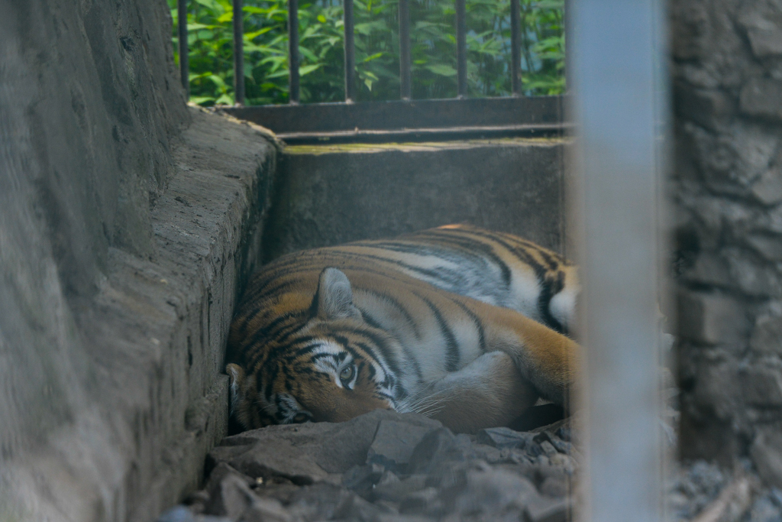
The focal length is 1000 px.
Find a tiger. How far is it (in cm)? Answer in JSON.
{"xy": [404, 331], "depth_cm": 264.1}
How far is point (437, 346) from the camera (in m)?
2.623
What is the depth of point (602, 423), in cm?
146.9
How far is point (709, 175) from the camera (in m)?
1.877
